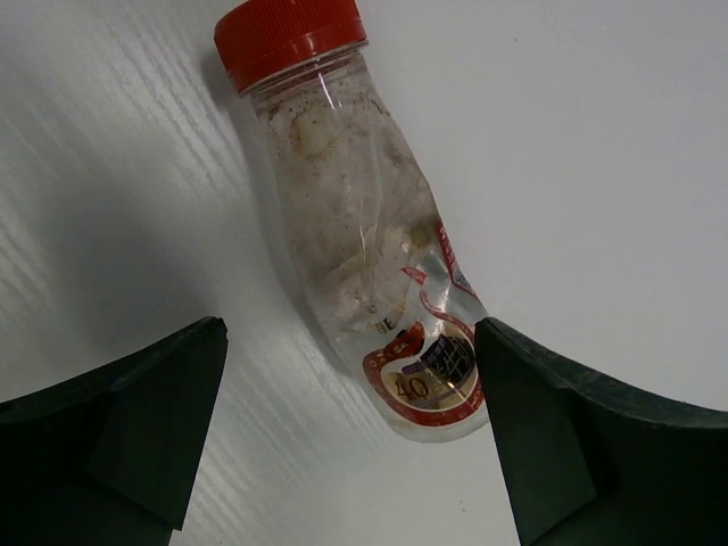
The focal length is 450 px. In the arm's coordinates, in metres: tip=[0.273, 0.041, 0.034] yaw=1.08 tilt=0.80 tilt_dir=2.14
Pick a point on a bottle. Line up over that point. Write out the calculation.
Bottle: pixel (395, 306)
Spot straight below the gripper: (349, 327)
Error right in the image ~ 0.008 m
Error up in the image ~ 0.010 m
Image right, in the arm's axes = (cos(yaw), sin(yaw)) = (cos(1.08), sin(1.08)) = (0.471, 0.882)
Image up, in the arm's axes = (-sin(yaw), cos(yaw)) = (-0.882, 0.471)
Move = error right * image right + error up * image up = 0.008 * (0.471, 0.882) + 0.010 * (-0.882, 0.471) = (-0.005, 0.012) m
Goal = tip + move = (0.273, 0.041) + (-0.005, 0.012) = (0.268, 0.053) m
Distance to move = sqrt((-0.005)**2 + 0.012**2) = 0.013 m
Lined up before moving (within 0.02 m)? 0.013 < 0.02, so yes
